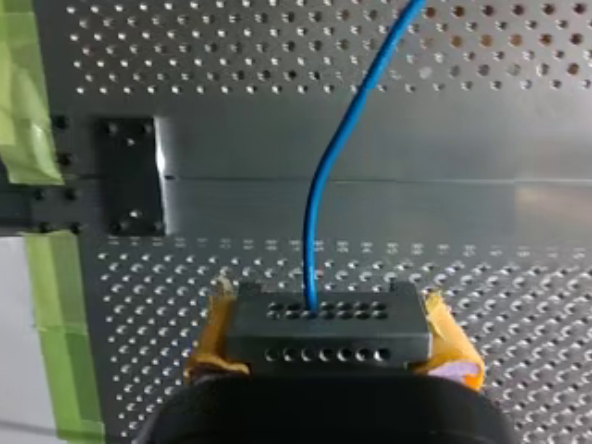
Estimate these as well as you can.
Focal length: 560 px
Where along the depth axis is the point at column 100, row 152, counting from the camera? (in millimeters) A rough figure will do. 465 mm
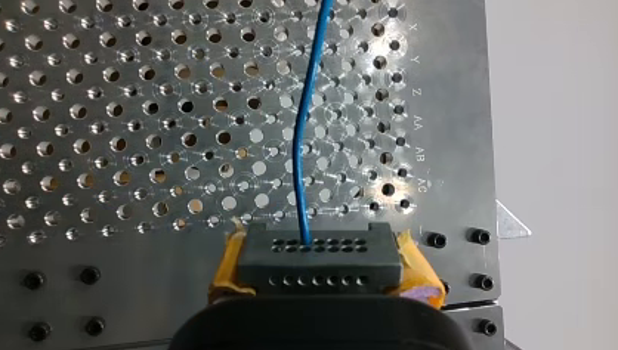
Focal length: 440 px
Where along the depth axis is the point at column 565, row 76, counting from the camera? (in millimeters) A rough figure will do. 312 mm
